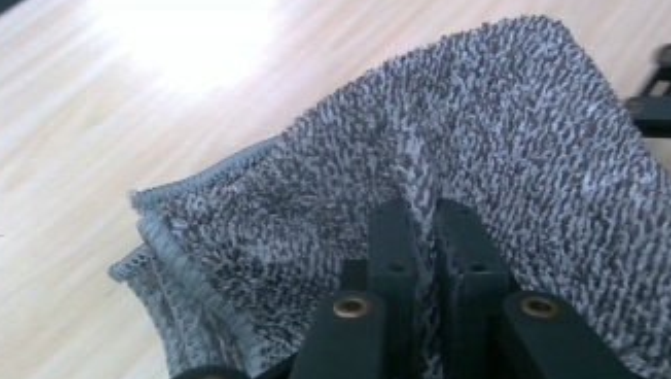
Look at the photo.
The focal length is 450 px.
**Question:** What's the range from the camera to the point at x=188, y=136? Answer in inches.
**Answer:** I'd estimate 9.3 inches.

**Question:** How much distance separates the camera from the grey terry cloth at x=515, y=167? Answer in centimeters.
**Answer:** Estimated at 11.6 centimeters.

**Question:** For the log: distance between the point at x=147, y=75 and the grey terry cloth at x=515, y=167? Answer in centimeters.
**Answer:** That's roughly 21.5 centimeters.

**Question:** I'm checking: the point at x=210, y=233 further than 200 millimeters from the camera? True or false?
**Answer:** false

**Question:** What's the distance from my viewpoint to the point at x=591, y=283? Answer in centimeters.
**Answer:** I'd say 9.1 centimeters.

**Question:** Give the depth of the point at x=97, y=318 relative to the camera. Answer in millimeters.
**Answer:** 201 millimeters, roughly.

